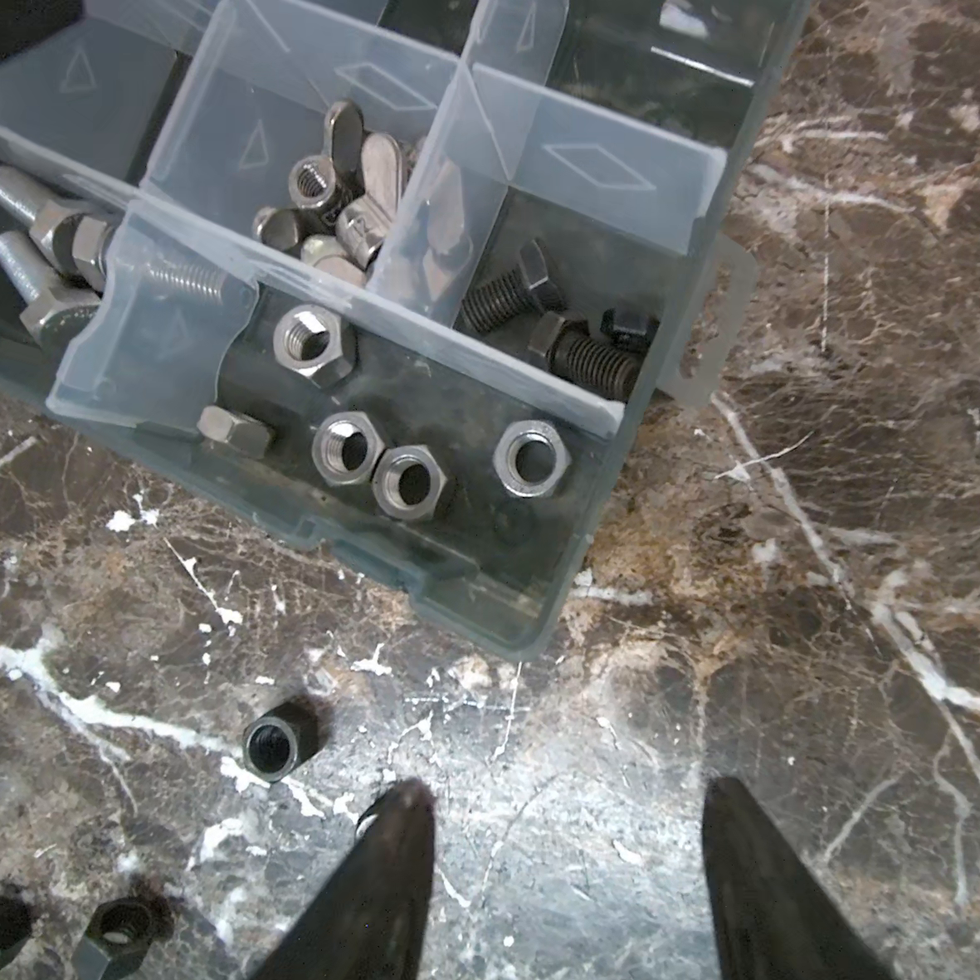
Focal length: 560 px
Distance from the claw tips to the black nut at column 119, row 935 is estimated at twenty-one centimetres.
